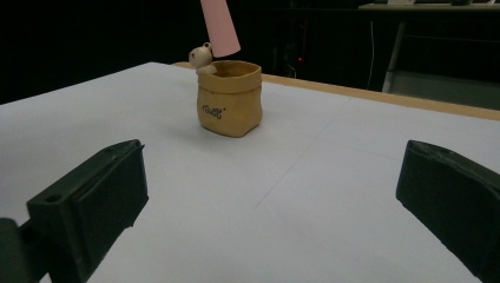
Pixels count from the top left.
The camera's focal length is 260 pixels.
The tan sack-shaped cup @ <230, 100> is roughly 77mm across.
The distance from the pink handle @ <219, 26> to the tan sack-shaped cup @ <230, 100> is 79mm.
